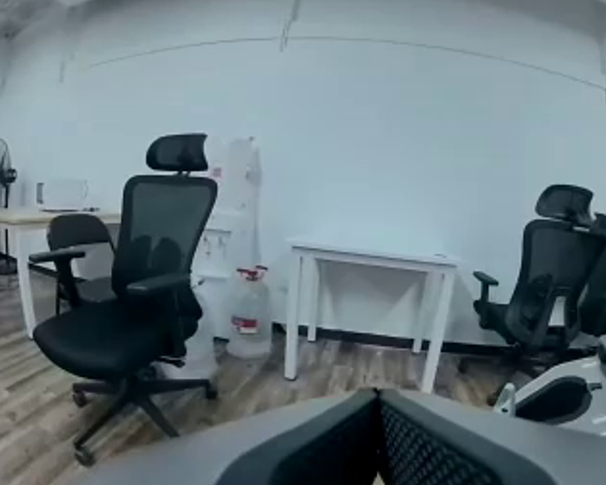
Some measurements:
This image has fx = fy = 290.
lens-to-surface at (301, 378) distance:
1.5 m
lens-to-surface at (391, 203) distance:
1.8 m
lens-to-surface at (141, 374) distance:
1.3 m
lens-to-surface at (301, 22) distance:
1.8 m
lens-to-surface at (137, 41) distance:
2.2 m
